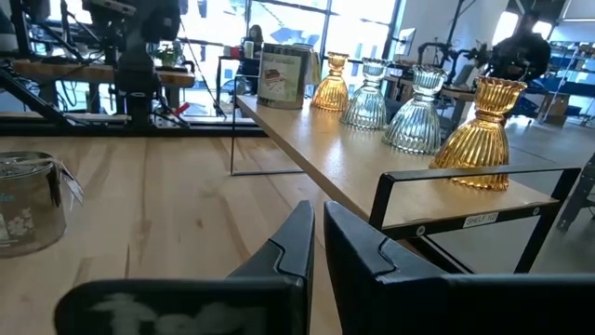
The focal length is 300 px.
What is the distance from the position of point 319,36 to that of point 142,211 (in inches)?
152.31

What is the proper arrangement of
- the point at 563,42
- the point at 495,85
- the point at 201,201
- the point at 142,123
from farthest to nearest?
the point at 563,42
the point at 142,123
the point at 201,201
the point at 495,85

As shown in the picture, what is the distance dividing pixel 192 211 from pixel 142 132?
0.351 metres

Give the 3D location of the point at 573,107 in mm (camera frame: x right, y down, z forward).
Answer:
(3619, -779, 3898)

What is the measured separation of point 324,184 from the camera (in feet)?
0.798

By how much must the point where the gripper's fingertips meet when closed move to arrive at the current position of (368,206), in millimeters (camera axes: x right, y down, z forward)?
(39, 8, 95)

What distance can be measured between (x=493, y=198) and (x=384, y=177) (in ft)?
0.448

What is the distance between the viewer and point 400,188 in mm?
243

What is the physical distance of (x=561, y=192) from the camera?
0.264 metres

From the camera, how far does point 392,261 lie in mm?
63

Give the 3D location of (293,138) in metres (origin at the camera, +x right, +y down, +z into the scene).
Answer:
(-0.003, -0.032, 0.329)

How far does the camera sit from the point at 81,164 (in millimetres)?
519

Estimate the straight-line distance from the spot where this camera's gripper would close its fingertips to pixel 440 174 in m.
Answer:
0.120

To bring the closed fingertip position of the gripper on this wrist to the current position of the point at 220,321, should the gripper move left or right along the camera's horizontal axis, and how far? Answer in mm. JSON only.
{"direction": "left", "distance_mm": 19}

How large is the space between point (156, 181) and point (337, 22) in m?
3.907

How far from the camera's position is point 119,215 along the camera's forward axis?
0.400 m

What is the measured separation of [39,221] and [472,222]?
0.411 metres

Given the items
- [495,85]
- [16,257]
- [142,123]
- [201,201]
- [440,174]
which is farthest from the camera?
[142,123]

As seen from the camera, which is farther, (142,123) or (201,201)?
(142,123)

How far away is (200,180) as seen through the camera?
20.84 inches

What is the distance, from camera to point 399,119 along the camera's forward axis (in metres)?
0.353

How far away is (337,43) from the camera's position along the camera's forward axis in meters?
3.934

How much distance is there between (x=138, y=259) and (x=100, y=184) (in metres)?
0.199

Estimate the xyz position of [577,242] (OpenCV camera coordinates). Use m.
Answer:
(1.844, 0.491, 1.955)

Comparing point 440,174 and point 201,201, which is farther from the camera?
point 201,201

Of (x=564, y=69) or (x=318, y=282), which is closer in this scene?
(x=318, y=282)

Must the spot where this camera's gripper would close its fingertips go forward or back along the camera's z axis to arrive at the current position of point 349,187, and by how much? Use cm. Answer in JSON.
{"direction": "forward", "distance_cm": 12.2}
